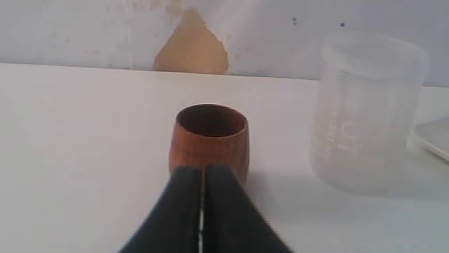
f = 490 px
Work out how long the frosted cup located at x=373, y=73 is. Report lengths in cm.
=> 16.6
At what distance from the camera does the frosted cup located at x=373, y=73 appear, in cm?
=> 44.2
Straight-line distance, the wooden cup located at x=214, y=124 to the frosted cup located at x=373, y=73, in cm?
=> 15.4
